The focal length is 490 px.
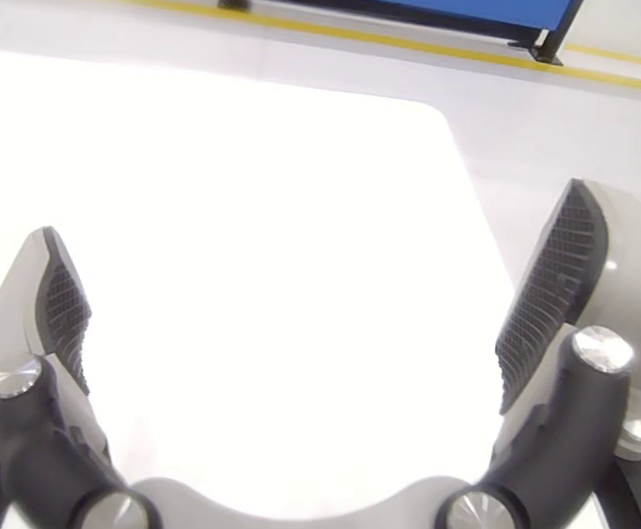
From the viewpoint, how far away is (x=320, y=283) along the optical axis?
0.353 m

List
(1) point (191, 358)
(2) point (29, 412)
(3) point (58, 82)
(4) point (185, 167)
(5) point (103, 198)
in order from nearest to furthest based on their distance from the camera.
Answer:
(2) point (29, 412)
(1) point (191, 358)
(5) point (103, 198)
(4) point (185, 167)
(3) point (58, 82)

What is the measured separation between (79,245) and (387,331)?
22.2 cm

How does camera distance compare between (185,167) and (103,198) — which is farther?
(185,167)

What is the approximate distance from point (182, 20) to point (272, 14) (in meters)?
0.375

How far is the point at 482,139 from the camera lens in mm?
1618

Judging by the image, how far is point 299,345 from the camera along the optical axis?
1.051 feet

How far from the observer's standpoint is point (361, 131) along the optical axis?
47.8 cm

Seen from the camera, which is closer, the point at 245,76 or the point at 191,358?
the point at 191,358

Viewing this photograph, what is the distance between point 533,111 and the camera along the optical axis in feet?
5.821

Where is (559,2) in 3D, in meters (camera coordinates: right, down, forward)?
(1.008, -1.092, 1.887)

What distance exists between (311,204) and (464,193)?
14.5cm

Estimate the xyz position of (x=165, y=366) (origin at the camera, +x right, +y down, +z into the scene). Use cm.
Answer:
(-9.2, 5.9, 29.7)

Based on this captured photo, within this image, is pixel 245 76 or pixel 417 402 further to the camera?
pixel 245 76

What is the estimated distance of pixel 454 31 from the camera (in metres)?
2.031

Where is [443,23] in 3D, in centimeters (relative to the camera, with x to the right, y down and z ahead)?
(53.2, -103.3, 196.8)

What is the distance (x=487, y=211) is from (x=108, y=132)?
1192 mm

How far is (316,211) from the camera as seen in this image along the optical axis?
0.397m

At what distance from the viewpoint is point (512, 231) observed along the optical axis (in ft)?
4.477

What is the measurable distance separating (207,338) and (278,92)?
0.292 metres

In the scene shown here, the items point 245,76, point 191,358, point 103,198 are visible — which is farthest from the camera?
point 245,76

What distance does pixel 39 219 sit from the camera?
1.140 ft

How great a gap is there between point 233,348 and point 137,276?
0.278ft
